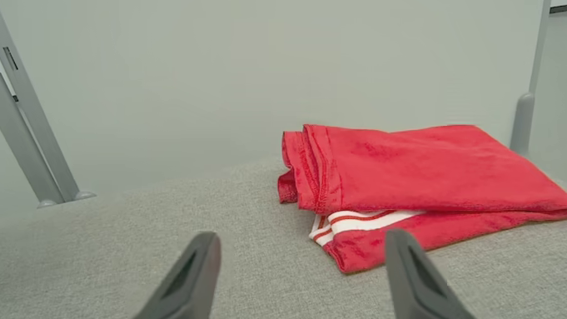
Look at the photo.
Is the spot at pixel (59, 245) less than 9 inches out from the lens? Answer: no
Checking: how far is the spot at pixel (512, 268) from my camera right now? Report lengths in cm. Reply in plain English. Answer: The estimated depth of the spot at pixel (512, 268) from the camera is 26.3 centimetres.
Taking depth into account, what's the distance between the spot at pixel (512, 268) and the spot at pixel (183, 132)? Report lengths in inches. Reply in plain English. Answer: The vector from the spot at pixel (512, 268) to the spot at pixel (183, 132) has a length of 24.2 inches.
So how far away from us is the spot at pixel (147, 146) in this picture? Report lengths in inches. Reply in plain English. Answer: Along the camera's viewing axis, the spot at pixel (147, 146) is 29.9 inches out.
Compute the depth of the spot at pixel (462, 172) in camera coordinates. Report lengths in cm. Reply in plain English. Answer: Relative to the camera, the spot at pixel (462, 172) sits at a depth of 33.8 centimetres.
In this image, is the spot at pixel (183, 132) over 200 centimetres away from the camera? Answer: no
